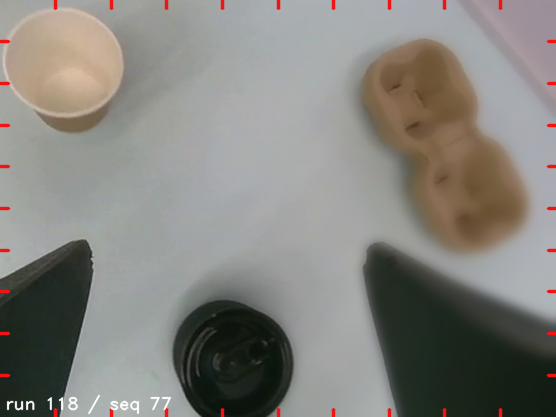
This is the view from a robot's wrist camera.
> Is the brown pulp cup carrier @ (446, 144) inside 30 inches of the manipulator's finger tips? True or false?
true
